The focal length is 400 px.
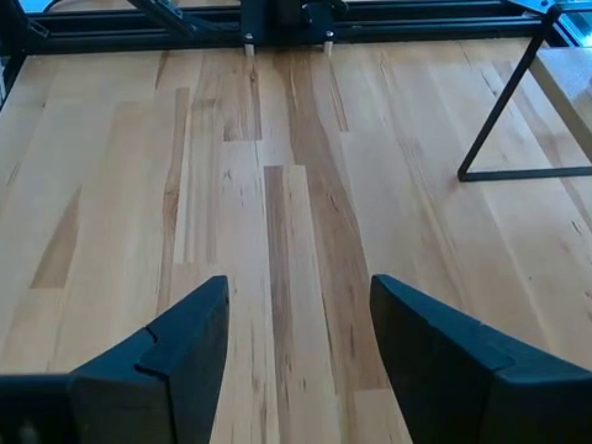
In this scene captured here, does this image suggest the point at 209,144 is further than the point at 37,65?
No

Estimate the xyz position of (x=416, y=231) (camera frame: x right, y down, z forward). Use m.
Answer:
(0.116, 0.009, 0.396)

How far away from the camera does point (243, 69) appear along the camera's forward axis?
0.527 metres

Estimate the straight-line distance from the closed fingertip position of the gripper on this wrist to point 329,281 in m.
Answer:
0.255

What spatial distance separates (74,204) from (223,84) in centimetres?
23.7

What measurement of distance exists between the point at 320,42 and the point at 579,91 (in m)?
0.339

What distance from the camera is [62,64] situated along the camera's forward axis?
0.517m

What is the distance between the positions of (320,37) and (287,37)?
0.043m

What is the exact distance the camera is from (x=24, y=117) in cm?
45.5

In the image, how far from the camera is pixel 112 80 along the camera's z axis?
1.646 feet

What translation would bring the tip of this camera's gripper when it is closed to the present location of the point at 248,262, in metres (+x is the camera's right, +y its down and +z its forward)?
(-0.047, 0.018, 0.257)

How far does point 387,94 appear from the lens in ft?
1.678

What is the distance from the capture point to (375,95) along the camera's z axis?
509 millimetres

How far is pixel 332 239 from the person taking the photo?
38.5cm

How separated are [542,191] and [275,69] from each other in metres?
0.345

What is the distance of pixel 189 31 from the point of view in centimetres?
52.9

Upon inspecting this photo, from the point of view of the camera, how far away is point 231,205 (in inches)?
15.77

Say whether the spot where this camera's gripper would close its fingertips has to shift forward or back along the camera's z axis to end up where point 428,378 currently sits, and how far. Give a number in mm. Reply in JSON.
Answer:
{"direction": "back", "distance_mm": 31}

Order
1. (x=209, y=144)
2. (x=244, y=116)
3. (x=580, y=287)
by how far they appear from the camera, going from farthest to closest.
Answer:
(x=244, y=116) → (x=209, y=144) → (x=580, y=287)

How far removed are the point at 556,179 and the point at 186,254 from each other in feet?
1.294

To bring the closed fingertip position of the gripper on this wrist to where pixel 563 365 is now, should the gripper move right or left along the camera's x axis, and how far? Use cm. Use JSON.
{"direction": "right", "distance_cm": 3.8}

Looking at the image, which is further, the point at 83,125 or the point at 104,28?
the point at 104,28

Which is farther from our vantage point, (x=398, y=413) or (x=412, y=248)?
(x=412, y=248)

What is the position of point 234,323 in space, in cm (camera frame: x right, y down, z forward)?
(-5.1, 8.5, 33.2)

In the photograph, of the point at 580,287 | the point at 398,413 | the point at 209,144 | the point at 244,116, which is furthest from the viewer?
the point at 244,116

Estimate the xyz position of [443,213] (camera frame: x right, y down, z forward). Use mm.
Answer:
(146, -8, 409)

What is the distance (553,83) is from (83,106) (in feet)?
1.573
